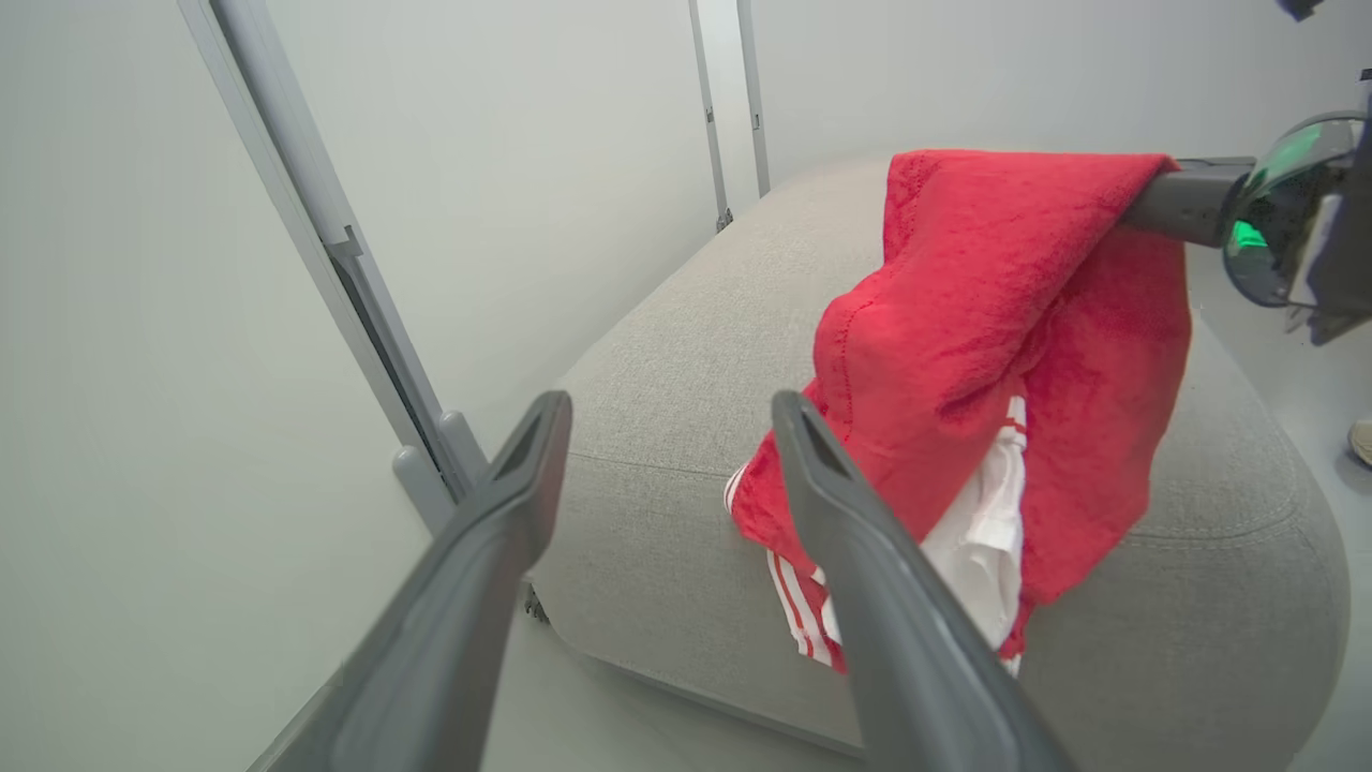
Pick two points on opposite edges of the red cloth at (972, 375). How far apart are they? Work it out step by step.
Actual size ~ 13.9 cm
Endpoints: (817, 332), (1164, 428)
Size in the image = sqrt((1164 - 817)**2 + (428 - 332)**2) = 360 px
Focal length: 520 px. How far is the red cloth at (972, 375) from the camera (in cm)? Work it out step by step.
Distance from the camera = focal length * actual size / size in the image = 520 * 13.9 / 360 = 20.1 cm
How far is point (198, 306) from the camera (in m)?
0.451
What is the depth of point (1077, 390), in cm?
20.2
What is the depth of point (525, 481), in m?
0.081
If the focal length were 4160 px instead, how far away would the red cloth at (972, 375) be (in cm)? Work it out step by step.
Distance from the camera = focal length * actual size / size in the image = 4160 * 13.9 / 360 = 160.6 cm
